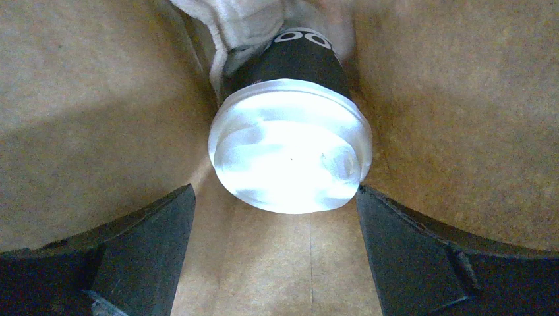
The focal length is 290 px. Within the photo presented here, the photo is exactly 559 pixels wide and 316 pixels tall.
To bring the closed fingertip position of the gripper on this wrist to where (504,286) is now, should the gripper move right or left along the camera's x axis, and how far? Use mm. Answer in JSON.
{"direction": "right", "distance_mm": 44}

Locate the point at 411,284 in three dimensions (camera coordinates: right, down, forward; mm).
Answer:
(42, 39, 88)

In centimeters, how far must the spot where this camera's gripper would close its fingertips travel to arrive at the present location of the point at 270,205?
2.1

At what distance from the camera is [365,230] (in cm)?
13.5

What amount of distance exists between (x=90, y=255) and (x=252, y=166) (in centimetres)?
8.8

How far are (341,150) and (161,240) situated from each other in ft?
0.287

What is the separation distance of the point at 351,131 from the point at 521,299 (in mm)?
91

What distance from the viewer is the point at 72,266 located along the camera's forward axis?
6.1 cm

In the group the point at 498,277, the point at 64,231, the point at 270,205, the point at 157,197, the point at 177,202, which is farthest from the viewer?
the point at 270,205

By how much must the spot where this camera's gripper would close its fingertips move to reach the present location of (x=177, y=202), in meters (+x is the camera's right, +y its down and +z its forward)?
(-0.042, 0.002, -0.026)

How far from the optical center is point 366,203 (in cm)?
13.1

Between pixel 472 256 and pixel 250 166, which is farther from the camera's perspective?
pixel 250 166

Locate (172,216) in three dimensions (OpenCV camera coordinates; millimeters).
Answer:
(-43, 24, 116)

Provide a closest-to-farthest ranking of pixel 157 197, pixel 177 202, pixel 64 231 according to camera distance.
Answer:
pixel 64 231
pixel 177 202
pixel 157 197

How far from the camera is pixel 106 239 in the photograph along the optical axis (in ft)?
0.253

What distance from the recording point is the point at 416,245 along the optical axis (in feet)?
0.280

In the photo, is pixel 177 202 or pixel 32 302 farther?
pixel 177 202

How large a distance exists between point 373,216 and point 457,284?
5.8cm

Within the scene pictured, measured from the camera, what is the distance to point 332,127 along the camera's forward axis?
129mm

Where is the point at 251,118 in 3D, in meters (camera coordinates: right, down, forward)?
(-0.012, -0.019, 0.130)

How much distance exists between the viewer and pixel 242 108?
0.429 ft

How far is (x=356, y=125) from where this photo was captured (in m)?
0.135

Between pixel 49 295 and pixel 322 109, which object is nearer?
pixel 49 295

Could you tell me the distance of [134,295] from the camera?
0.086 meters
